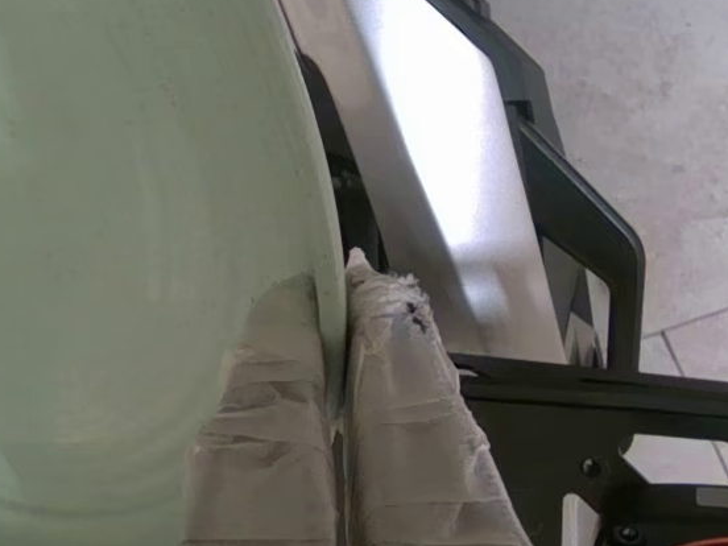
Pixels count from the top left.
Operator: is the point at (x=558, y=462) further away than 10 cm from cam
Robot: Yes.
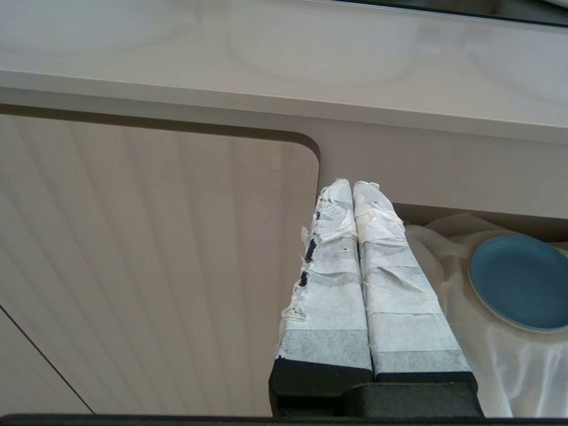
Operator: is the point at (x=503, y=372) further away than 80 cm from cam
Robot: No.
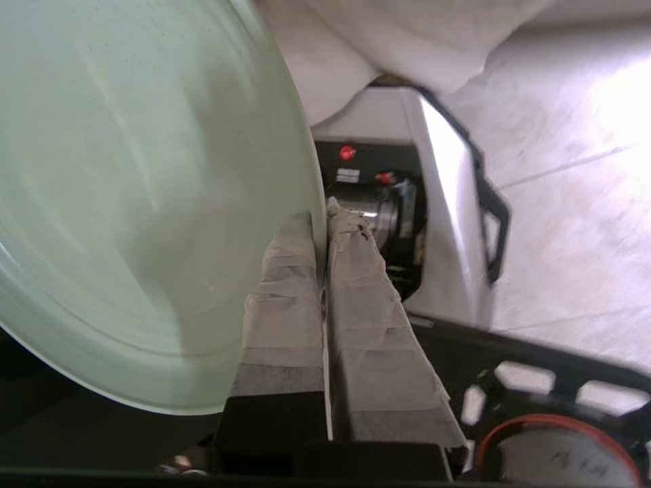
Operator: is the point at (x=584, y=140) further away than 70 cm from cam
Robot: Yes.
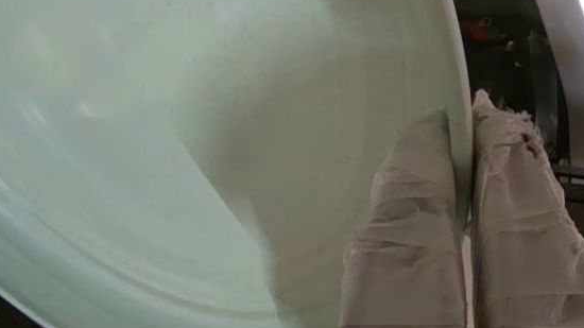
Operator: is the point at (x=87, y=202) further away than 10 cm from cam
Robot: Yes.
